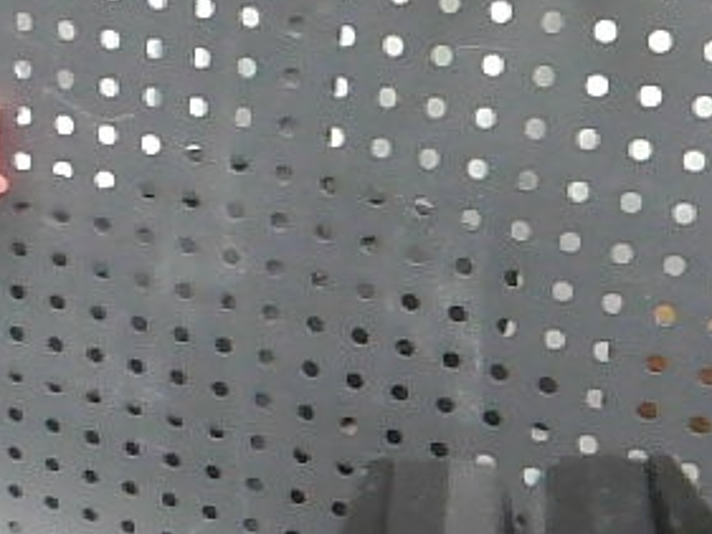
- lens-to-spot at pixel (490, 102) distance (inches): 14.6
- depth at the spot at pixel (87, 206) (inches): 17.3
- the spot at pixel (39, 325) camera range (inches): 18.2
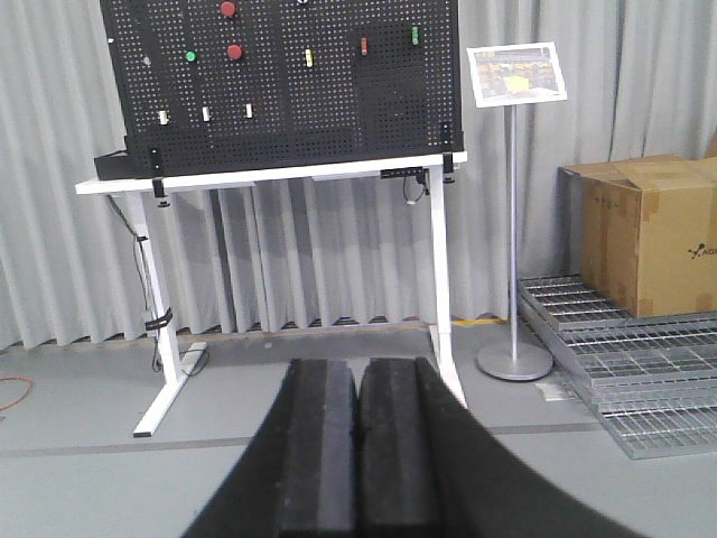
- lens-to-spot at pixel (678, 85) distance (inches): 91.5
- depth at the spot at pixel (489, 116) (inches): 89.6
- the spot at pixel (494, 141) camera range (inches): 90.6
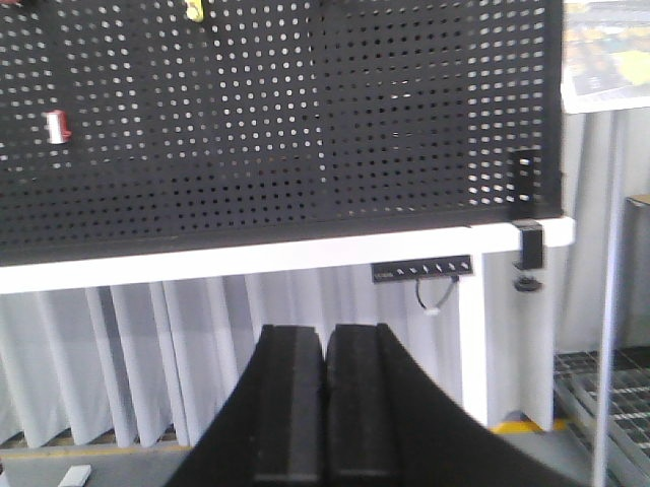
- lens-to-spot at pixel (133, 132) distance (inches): 25.4
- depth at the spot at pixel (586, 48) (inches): 31.8
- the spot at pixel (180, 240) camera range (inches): 27.1
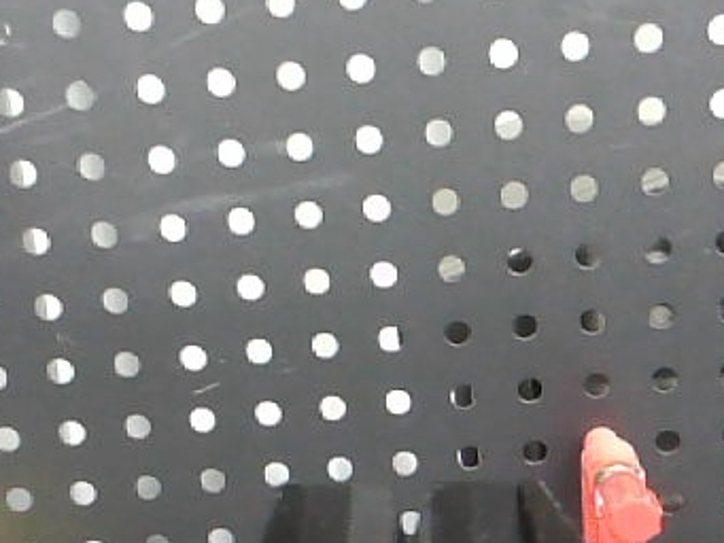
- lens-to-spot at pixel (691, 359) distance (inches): 9.9
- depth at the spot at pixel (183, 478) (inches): 10.5
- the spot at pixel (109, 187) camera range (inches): 10.0
